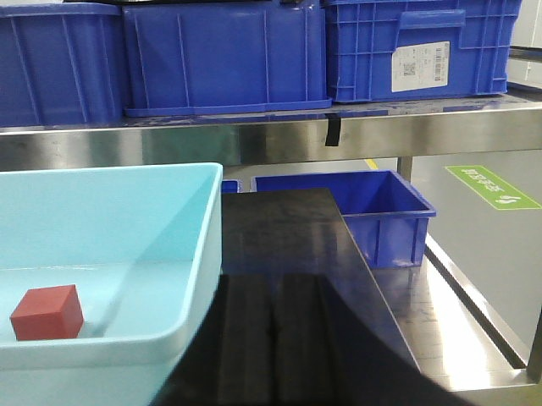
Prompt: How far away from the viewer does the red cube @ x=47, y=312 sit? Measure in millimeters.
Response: Roughly 295 millimeters.

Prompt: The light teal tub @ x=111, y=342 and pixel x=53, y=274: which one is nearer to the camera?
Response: The light teal tub @ x=111, y=342.

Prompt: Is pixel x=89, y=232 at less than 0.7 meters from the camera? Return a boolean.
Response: True

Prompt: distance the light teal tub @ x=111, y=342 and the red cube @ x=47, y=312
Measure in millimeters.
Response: Roughly 137 millimeters.

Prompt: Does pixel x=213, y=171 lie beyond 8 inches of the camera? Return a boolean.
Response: True

